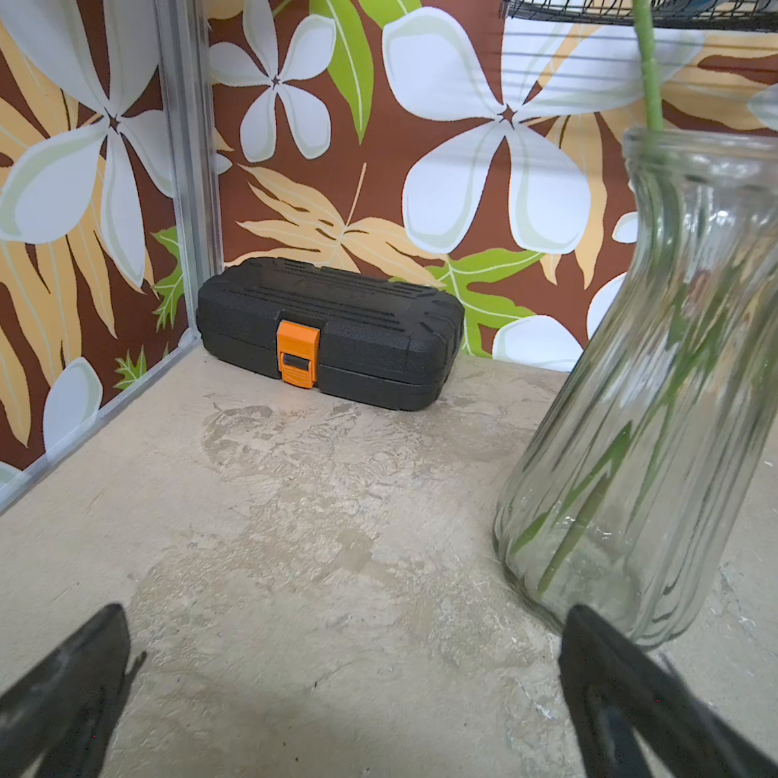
<question>How far must the jaws travel forward to reach the level of the orange latch seen at (297, 353)? (in metres) Tell me briefly.</question>
<answer>Roughly 0.285 metres ahead of the tips.</answer>
<question>Camera view: the orange latch seen at (297, 353) left or right of the gripper? Tell me briefly.</question>
<answer>Left, no doubt.</answer>
